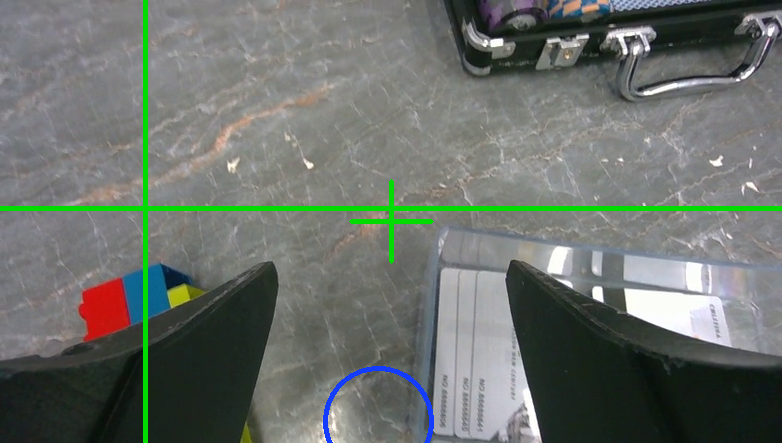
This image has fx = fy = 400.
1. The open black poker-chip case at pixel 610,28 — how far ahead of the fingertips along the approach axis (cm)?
17.1 cm.
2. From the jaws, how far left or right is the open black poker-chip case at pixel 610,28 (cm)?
Right: 13.6 cm.
